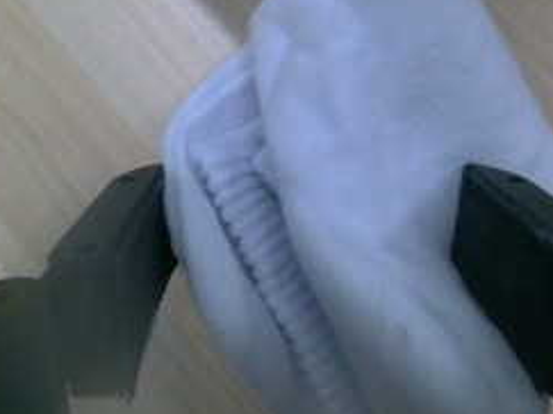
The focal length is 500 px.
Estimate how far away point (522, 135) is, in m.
0.099
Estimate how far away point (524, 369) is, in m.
0.076
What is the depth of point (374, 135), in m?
0.095
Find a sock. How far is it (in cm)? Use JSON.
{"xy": [356, 183], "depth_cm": 9.2}
